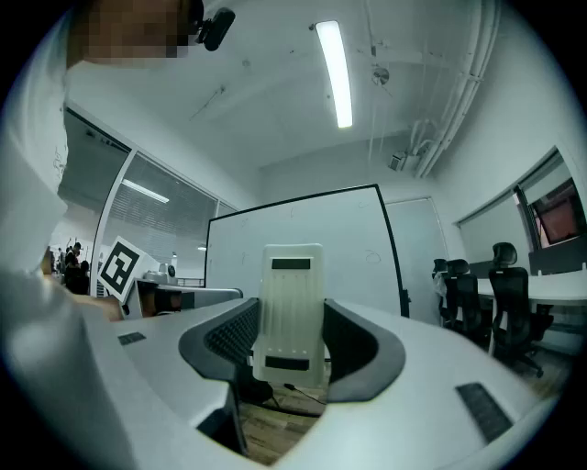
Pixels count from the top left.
Q1. Depth estimate for point 404,226, please. I need it in metres. Tell me briefly.
A1. It's about 2.13 meters away.

Q2. Depth estimate for point 192,191, please. I need it in metres. Tell me briefly.
A2. It's about 1.53 meters away.

Q3. Depth estimate for the whiteboard at pixel 303,230, please. I need it in metres. Tell me briefly.
A3. It's about 0.77 meters away.

Q4. Depth estimate for point 320,171, please. I need it in metres. Tell me briefly.
A4. It's about 2.77 meters away.

Q5. Depth estimate for point 297,218, please. I need it in metres. Tell me briefly.
A5. It's about 0.80 meters away.

Q6. Depth estimate for point 353,152, please. I need it in metres. Tell me briefly.
A6. It's about 2.58 meters away.

Q7. Now find how far the whiteboard at pixel 303,230 is from point 404,226. I need it in metres. Tell me briefly.
A7. About 2.36 meters, straight-line.

Q8. For the log: distance between point 192,191 and point 164,241 in metres? Tell me briefly.
A8. That's roughly 0.73 meters.

